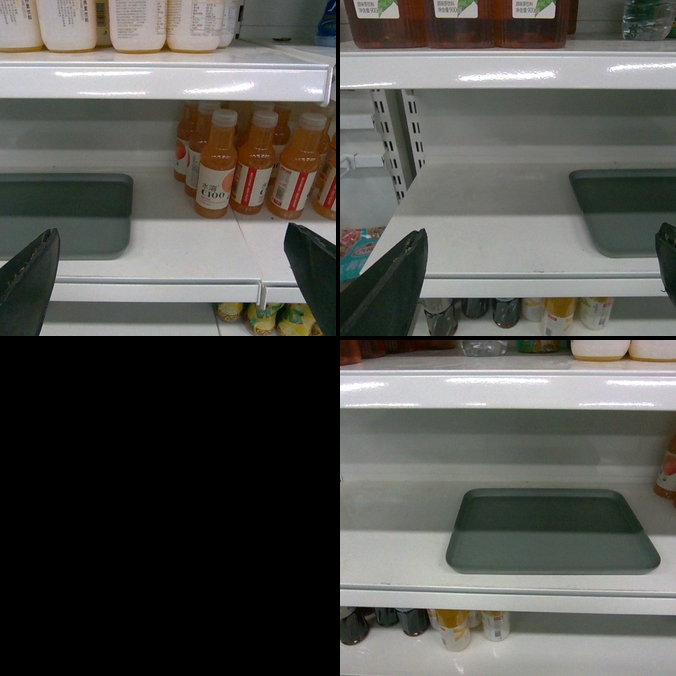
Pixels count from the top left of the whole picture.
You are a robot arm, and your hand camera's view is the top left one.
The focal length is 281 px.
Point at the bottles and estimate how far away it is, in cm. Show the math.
Position in the image: (252, 168)
Edge pixels: (246, 214), (265, 108)
Size in pixels = √((265 − 246)² + (214 − 108)²) = 108 px
True size ≈ 19.6 cm
Depth = focal length × true size ÷ size in pixels = 281 × 19.6 ÷ 108 = 51.0 cm
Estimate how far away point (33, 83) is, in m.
0.242
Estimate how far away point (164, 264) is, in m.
0.421
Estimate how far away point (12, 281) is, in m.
0.072
